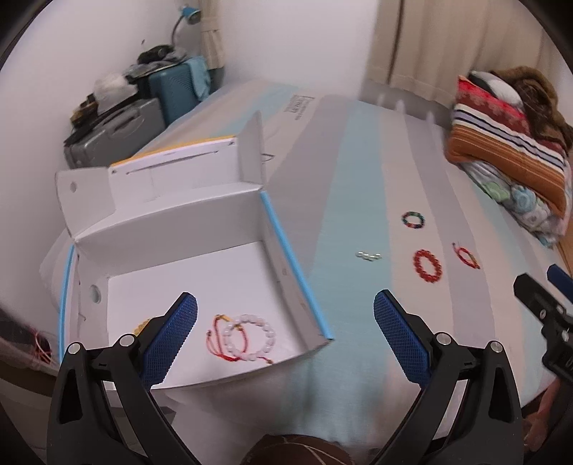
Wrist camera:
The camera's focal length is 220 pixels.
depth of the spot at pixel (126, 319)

11 inches

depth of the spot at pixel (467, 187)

25 inches

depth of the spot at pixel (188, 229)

13 inches

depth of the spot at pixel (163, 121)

32 inches

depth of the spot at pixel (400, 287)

14 inches

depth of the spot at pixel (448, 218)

20 inches

